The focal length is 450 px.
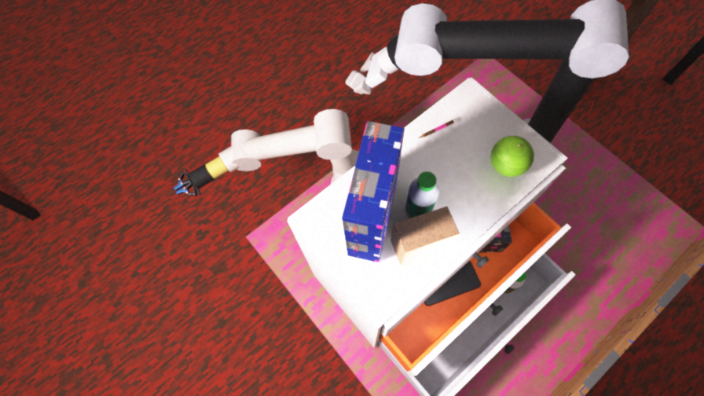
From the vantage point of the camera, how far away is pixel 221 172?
1275mm

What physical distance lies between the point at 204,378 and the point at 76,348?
64.7 cm

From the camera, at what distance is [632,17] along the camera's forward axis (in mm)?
2009

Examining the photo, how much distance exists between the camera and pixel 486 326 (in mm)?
1190

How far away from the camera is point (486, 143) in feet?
2.918

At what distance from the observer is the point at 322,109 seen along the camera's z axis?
8.509ft

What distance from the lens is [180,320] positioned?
7.070 ft

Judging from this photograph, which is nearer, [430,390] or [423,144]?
[423,144]

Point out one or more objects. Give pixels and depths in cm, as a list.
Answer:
- box (372, 191): 63.4 cm
- bottle (422, 195): 73.3 cm
- pencil (438, 128): 89.7 cm

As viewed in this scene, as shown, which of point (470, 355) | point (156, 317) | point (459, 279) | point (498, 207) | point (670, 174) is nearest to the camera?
point (498, 207)

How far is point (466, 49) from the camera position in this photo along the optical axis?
93.1 cm

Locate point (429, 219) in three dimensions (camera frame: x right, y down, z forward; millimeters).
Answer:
(127, 35, 731)

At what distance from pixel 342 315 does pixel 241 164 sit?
0.512 meters

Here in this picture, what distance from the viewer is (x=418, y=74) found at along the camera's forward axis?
3.289ft

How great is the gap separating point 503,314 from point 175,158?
198.3cm

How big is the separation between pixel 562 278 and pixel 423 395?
17.81 inches

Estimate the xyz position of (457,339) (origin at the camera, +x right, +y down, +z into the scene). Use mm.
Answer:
(280, 376, 1180)

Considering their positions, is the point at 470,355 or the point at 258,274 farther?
the point at 258,274
